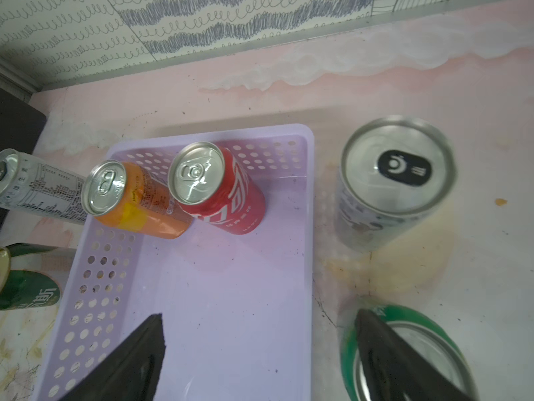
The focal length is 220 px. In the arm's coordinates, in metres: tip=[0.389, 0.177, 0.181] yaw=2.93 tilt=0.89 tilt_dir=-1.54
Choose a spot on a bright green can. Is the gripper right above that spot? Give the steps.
Bright green can: at (19, 279)
Where the gripper would land: (302, 307)
Gap right in the picture: about -0.275 m
Gap up in the picture: about 0.023 m
Picture right, in the arm's axes = (cos(yaw), sin(yaw)) = (cos(2.93), sin(2.93)) = (-0.978, 0.210)
Picture up, in the arm's axes = (-sin(yaw), cos(yaw)) = (-0.210, -0.978)
Move = gap right * picture right + gap up * picture up = -0.275 * (-0.978, 0.210) + 0.023 * (-0.210, -0.978) = (0.264, -0.080) m
Goal = tip + move = (0.389, 0.177) + (0.264, -0.080) = (0.653, 0.097) m
Distance to move = sqrt(0.264^2 + (-0.080)^2) = 0.276 m
Lined up (within 0.02 m)? 0.276 >= 0.02, so no
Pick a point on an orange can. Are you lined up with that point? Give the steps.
Orange can: at (124, 198)
Where the gripper would land: (302, 307)
Gap right in the picture: about -0.148 m
Gap up in the picture: about 0.088 m
Picture right, in the arm's axes = (cos(yaw), sin(yaw)) = (cos(2.93), sin(2.93)) = (-0.978, 0.210)
Picture up, in the arm's axes = (-sin(yaw), cos(yaw)) = (-0.210, -0.978)
Move = gap right * picture right + gap up * picture up = -0.148 * (-0.978, 0.210) + 0.088 * (-0.210, -0.978) = (0.126, -0.117) m
Goal = tip + move = (0.389, 0.177) + (0.126, -0.117) = (0.515, 0.060) m
Distance to move = sqrt(0.126^2 + (-0.117)^2) = 0.172 m
Lined up (within 0.02 m)? 0.172 >= 0.02, so no
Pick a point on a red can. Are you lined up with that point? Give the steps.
Red can: at (213, 188)
Where the gripper would land: (302, 307)
Gap right in the picture: about -0.053 m
Gap up in the picture: about 0.085 m
Picture right, in the arm's axes = (cos(yaw), sin(yaw)) = (cos(2.93), sin(2.93)) = (-0.978, 0.210)
Picture up, in the arm's axes = (-sin(yaw), cos(yaw)) = (-0.210, -0.978)
Move = gap right * picture right + gap up * picture up = -0.053 * (-0.978, 0.210) + 0.085 * (-0.210, -0.978) = (0.034, -0.094) m
Goal = tip + move = (0.389, 0.177) + (0.034, -0.094) = (0.423, 0.083) m
Distance to move = sqrt(0.034^2 + (-0.094)^2) = 0.100 m
Lined up (within 0.02 m)? 0.100 >= 0.02, so no
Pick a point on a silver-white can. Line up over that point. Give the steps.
Silver-white can: at (398, 170)
Where the gripper would land: (302, 307)
Gap right in the picture: about 0.071 m
Gap up in the picture: about 0.066 m
Picture right, in the arm's axes = (cos(yaw), sin(yaw)) = (cos(2.93), sin(2.93)) = (-0.978, 0.210)
Picture up, in the arm's axes = (-sin(yaw), cos(yaw)) = (-0.210, -0.978)
Move = gap right * picture right + gap up * picture up = 0.071 * (-0.978, 0.210) + 0.066 * (-0.210, -0.978) = (-0.083, -0.050) m
Goal = tip + move = (0.389, 0.177) + (-0.083, -0.050) = (0.306, 0.127) m
Distance to move = sqrt((-0.083)^2 + (-0.050)^2) = 0.097 m
Already lined up (within 0.02 m)? 0.097 >= 0.02, so no
